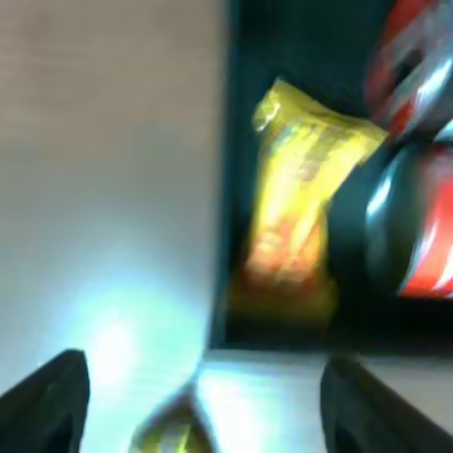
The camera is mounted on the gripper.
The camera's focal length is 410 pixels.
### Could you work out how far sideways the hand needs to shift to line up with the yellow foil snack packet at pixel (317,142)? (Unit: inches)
2.4 right

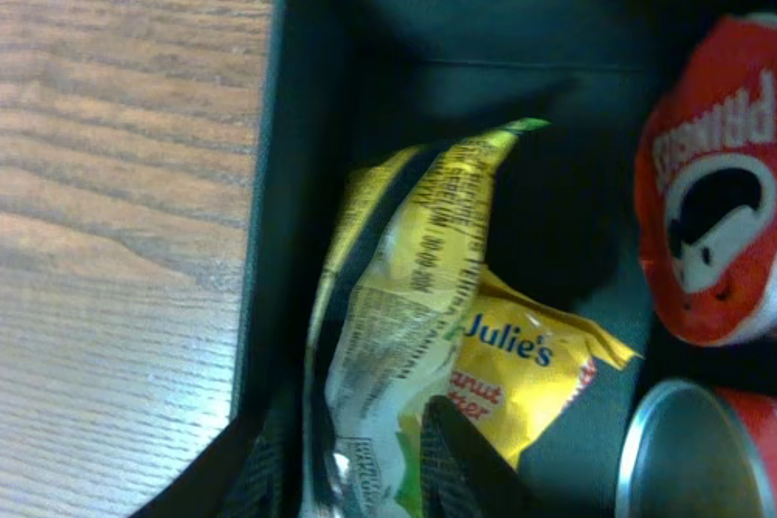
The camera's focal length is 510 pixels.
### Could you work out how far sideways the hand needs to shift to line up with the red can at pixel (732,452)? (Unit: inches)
3.0 right

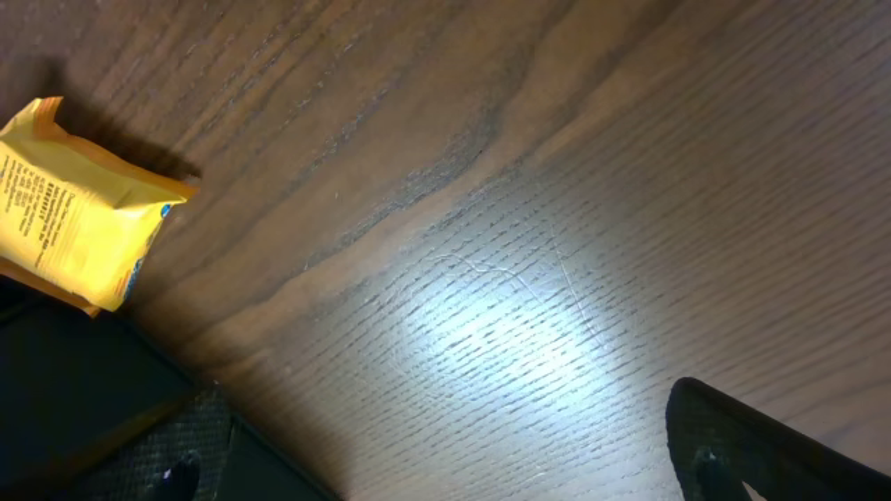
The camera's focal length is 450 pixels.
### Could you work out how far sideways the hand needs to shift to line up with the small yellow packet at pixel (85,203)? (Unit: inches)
4.8 left

